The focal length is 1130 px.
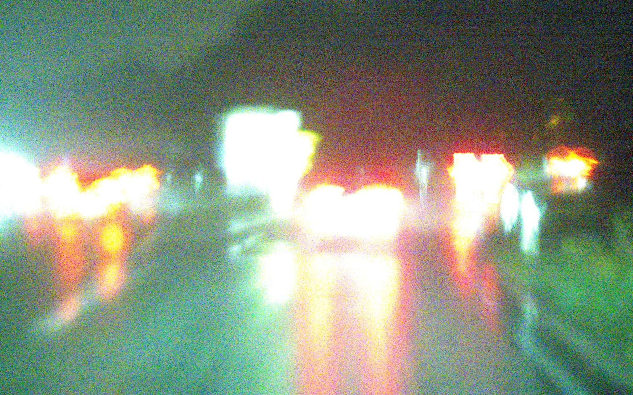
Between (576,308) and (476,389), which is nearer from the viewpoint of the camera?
(476,389)

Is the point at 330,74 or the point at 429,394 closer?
the point at 429,394

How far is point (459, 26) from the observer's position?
6853cm

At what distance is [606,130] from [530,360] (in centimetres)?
3067

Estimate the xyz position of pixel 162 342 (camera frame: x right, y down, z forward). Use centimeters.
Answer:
(-129, 126, 959)

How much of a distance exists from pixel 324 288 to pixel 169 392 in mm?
34500

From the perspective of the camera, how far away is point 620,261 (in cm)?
1520

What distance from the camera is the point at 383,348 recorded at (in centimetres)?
931

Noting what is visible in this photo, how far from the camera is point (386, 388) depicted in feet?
25.5

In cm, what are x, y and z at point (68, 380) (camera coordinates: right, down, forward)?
(-173, 130, 795)

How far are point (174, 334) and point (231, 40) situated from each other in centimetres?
3232

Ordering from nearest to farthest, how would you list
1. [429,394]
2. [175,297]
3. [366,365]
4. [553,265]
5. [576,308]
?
[429,394], [366,365], [576,308], [175,297], [553,265]

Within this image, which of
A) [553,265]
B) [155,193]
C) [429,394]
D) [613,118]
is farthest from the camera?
[155,193]

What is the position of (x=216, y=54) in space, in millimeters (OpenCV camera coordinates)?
(-3621, -5125, 41844)

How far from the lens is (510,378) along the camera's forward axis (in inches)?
328

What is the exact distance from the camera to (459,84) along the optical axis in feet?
237

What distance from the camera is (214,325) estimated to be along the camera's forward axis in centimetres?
1063

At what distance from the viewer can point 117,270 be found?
16.1 m

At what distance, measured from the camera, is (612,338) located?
10043 millimetres

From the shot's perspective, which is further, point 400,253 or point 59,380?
point 400,253

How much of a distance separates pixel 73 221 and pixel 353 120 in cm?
1408

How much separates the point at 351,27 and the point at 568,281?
28411mm

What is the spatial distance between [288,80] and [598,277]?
28337 millimetres
